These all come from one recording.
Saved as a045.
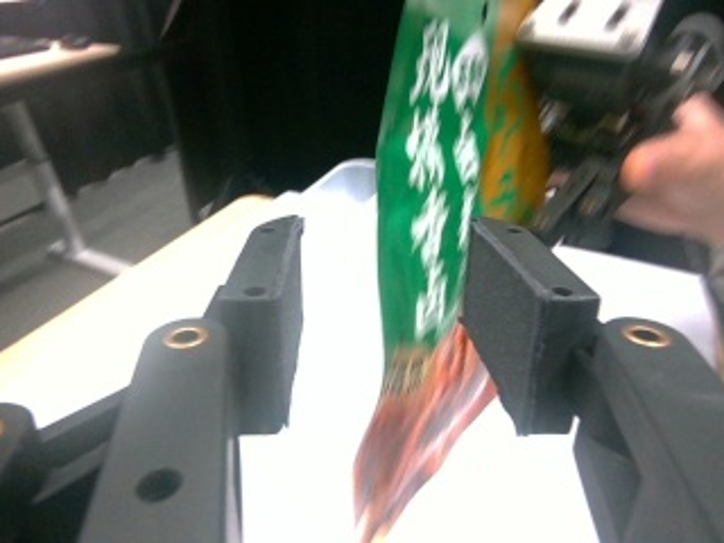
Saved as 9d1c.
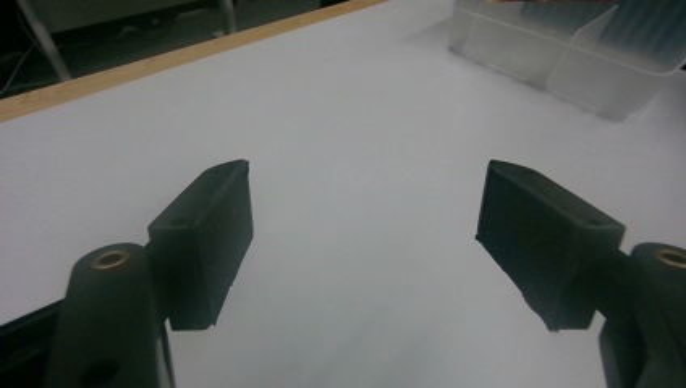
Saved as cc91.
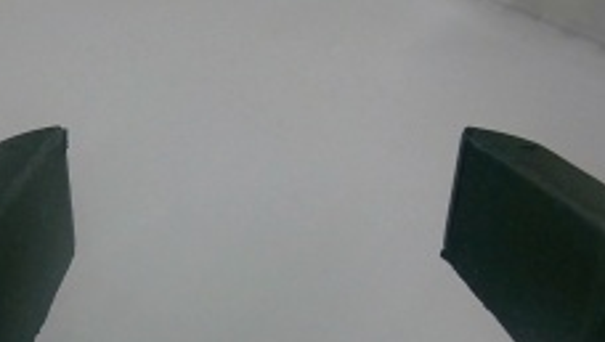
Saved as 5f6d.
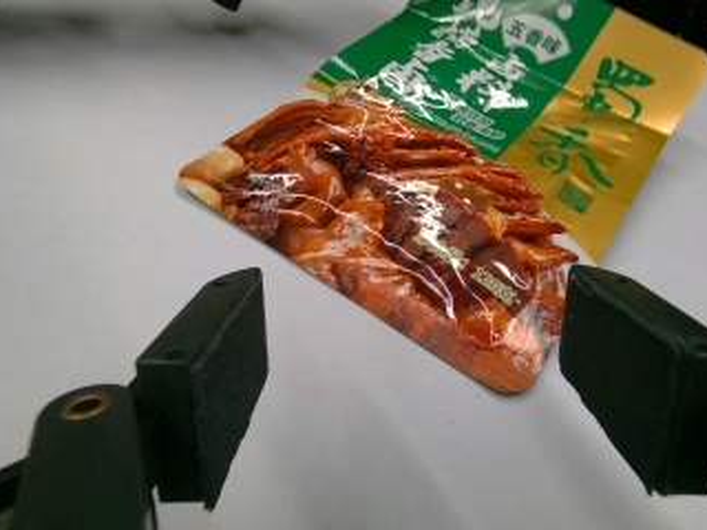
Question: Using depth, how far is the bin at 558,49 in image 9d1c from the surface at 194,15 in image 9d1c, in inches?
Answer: About 82.2 inches, straight-line.

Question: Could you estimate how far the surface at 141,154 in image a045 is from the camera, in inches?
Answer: Roughly 93.4 inches from the viewpoint.

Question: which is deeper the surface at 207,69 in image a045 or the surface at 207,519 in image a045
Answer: The surface at 207,69 in image a045, by depth.

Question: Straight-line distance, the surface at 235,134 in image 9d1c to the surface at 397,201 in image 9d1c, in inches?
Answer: About 5.7 inches apart.

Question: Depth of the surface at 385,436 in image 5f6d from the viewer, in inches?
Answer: It's 5.5 inches away.

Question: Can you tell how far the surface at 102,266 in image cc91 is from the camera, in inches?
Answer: I'd say 8.5 inches.

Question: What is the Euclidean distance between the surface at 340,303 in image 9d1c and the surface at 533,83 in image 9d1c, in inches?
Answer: My estimate is 13.1 inches.

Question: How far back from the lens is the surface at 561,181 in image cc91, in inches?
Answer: 3.5 inches or so.

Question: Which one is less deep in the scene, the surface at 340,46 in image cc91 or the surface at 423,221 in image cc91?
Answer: The surface at 423,221 in image cc91 is the nearer one.

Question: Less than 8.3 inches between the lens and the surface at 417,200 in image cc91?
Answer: no

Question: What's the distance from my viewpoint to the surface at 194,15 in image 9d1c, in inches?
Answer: Estimated at 76.4 inches.

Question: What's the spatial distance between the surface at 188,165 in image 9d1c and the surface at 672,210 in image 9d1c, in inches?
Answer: Roughly 14.6 inches.

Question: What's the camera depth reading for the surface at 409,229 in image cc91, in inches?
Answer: The surface at 409,229 in image cc91 sits about 10.1 inches away.

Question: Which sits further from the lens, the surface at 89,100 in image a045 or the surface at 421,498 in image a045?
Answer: The surface at 89,100 in image a045 is further away.

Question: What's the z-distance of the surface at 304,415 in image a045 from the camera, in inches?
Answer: It's 14.4 inches away.

